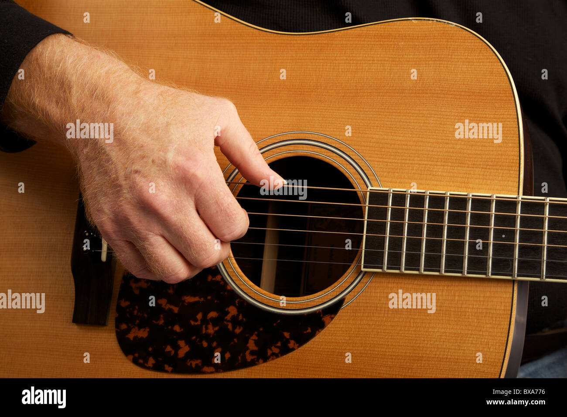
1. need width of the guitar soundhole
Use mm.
103 millimeters
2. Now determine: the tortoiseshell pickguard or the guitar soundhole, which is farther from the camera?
the guitar soundhole
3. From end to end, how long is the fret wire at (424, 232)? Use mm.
53 millimeters
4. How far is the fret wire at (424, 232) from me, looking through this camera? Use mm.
300 millimeters
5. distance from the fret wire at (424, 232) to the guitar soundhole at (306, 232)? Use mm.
100 millimeters
